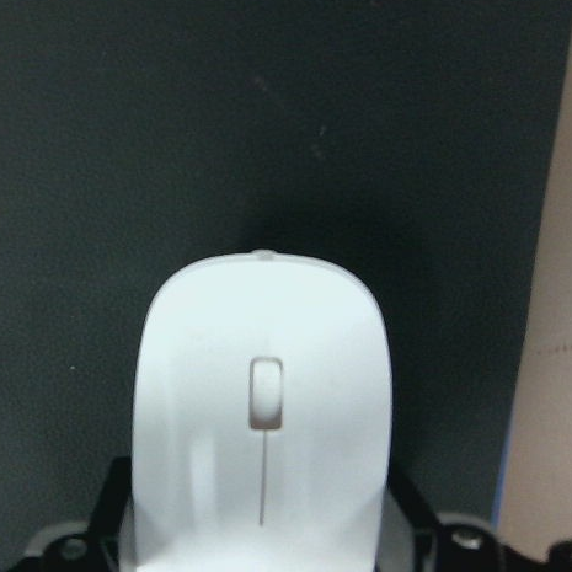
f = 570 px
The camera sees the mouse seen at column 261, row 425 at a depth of thirteen centimetres.
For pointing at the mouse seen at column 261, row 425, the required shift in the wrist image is up.
